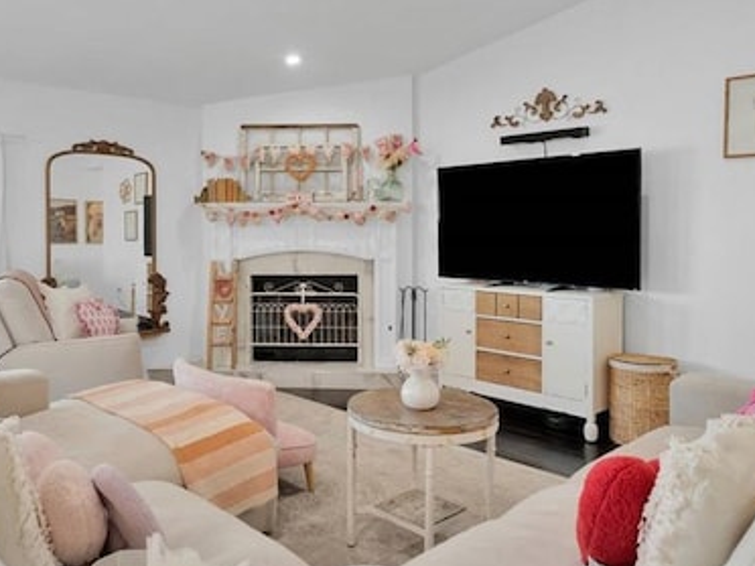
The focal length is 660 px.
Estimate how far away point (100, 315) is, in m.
4.551
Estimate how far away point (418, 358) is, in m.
2.732
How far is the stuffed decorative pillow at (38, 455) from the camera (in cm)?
170.8
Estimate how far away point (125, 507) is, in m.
1.586
